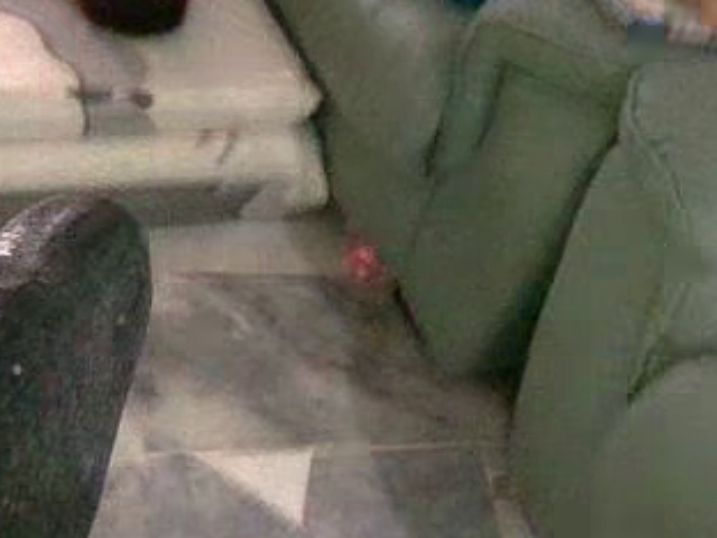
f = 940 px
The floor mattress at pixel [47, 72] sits 118.1 cm from the camera.
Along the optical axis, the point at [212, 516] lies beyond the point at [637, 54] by 22.2 cm.
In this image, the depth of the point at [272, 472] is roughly 109.7 cm.
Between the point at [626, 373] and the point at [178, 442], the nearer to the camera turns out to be the point at [626, 373].
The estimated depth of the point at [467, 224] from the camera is 106.2 cm.
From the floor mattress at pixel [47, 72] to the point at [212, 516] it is 58.2 cm.
